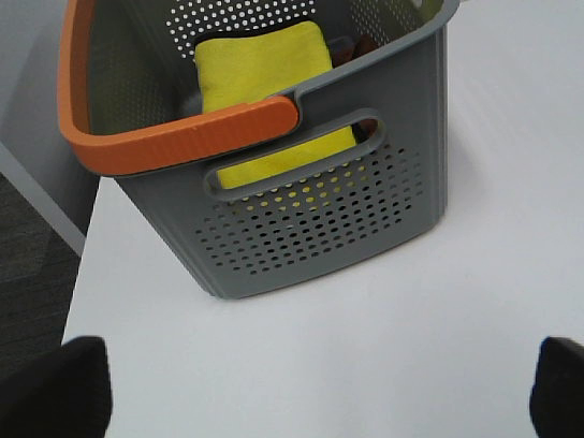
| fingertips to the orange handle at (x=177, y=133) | 20.2cm |
